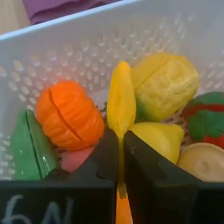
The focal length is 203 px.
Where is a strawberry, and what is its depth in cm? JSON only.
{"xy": [216, 127], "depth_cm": 13.5}
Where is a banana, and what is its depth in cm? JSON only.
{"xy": [121, 99], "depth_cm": 11.0}
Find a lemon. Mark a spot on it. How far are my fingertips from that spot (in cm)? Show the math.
Where the fingertips would meet: pixel (117, 145), depth ≈ 10.9 cm
Lemon: pixel (163, 84), depth ≈ 14.0 cm
Forward = object depth - fingertip depth = 14.0 - 10.9 = 3.1 cm
Right of the fingertips ≈ 3.6 cm
Down from the fingertips ≈ -3.7 cm
Total distance = sqrt(forward^2 + right^2 + down^2) = sqrt(3.1^2 + 3.6^2 + (-3.7)^2) = 6.0 cm
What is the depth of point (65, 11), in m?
0.215
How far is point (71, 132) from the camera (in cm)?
12.7
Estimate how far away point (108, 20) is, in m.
0.120
